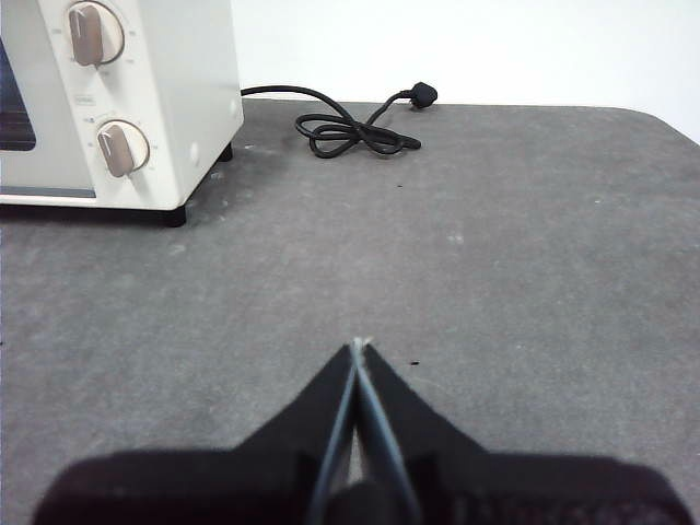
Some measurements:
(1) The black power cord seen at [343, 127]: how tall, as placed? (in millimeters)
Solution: Roughly 29 mm.
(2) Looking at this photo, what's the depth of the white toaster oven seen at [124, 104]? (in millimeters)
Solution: Roughly 335 mm.
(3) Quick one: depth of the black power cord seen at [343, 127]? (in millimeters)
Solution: Roughly 556 mm.
